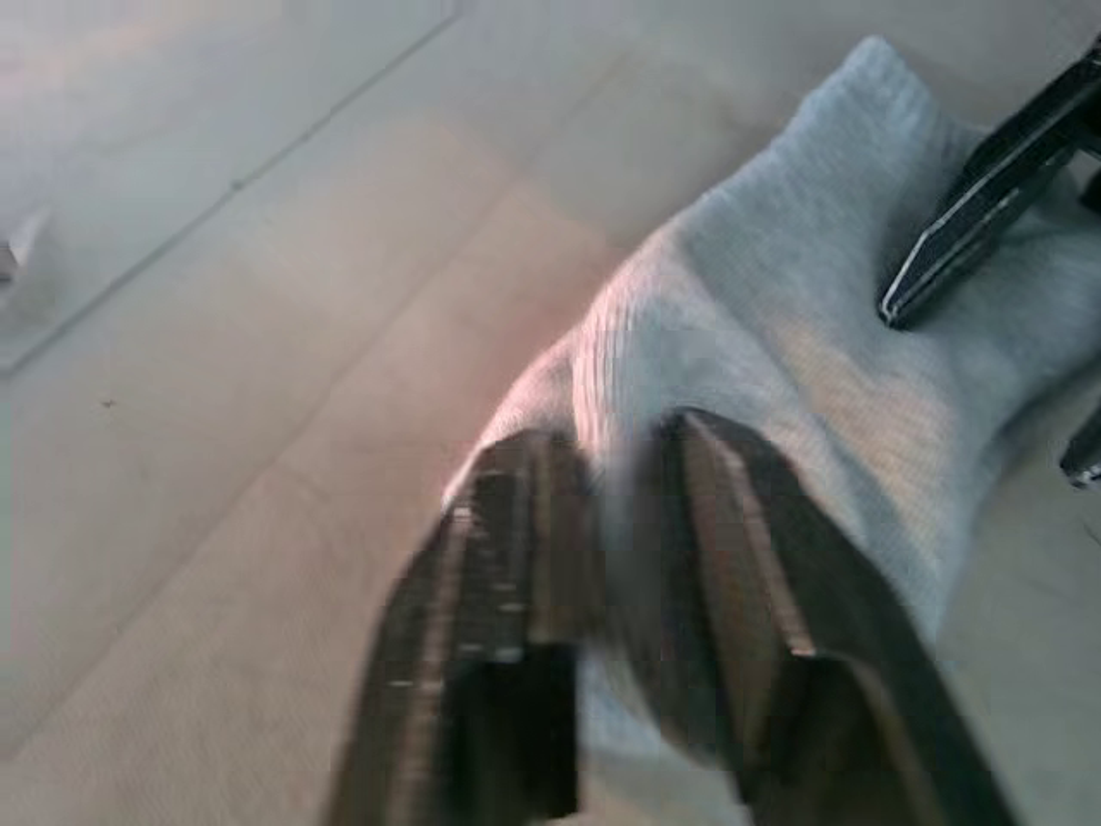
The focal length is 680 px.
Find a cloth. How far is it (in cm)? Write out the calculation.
Location: (740, 317)
Edge pixels: (615, 277), (951, 584)
Size in pixels = √((951 - 615)² + (584 - 277)²) = 455 px
True size ≈ 7.7 cm
Distance = focal length · true size / size in pixels = 680 · 7.7 / 455 = 11.5 cm
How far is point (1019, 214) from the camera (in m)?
0.135
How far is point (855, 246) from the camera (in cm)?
13.6
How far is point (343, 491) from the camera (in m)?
0.106
